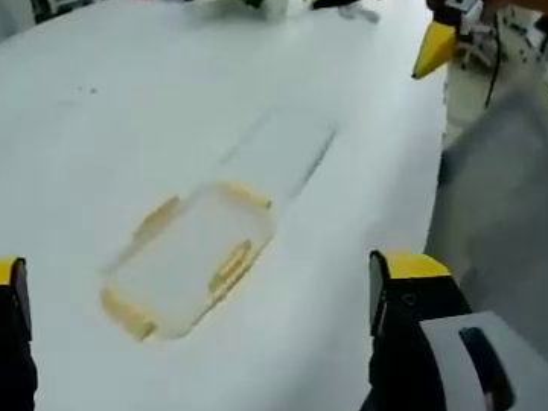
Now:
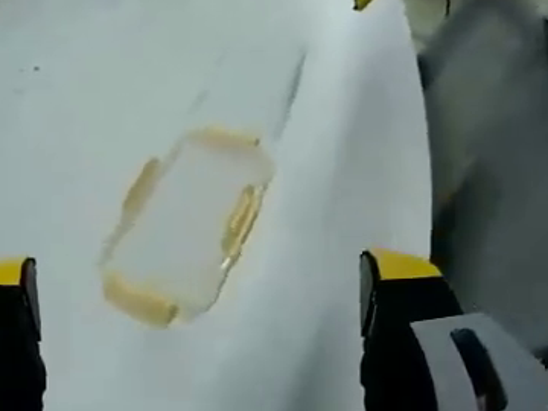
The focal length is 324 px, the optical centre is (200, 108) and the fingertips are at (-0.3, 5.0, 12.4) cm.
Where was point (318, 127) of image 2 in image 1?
[328, 202]
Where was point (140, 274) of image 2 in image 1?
[133, 292]
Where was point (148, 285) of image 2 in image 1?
[136, 301]
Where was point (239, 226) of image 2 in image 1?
[228, 274]
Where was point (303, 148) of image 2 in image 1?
[308, 219]
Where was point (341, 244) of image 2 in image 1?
[316, 310]
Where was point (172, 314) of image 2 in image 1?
[149, 330]
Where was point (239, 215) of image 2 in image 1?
[230, 265]
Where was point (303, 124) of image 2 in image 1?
[315, 197]
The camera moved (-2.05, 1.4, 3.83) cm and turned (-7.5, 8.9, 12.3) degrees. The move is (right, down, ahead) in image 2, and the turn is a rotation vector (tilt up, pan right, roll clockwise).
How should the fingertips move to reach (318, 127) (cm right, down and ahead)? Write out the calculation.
In image 1: (328, 202)
Lens distortion: too large to triangulate
Estimated depth: about 33.9 cm
Right of the camera: about 13.1 cm
Down from the camera: about 2.0 cm
Offset = (right, down, depth) - fingertips = (13.1, 2.0, 33.9) - (-0.3, 5.0, 12.4) = (13.4, -3.0, 21.5) cm
Would closing now pinch that exact spot? no
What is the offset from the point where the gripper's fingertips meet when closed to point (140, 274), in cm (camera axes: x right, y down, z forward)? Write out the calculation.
In image 1: (133, 292)
Lens distortion: too large to triangulate
Estimated depth: about 24.4 cm
Right of the camera: about -5.0 cm
Down from the camera: about 14.0 cm
Offset = (right, down, depth) - fingertips = (-5.0, 14.0, 24.4) - (-0.3, 5.0, 12.4) = (-4.7, 9.0, 12.0) cm
Would closing now pinch that exact spot? no
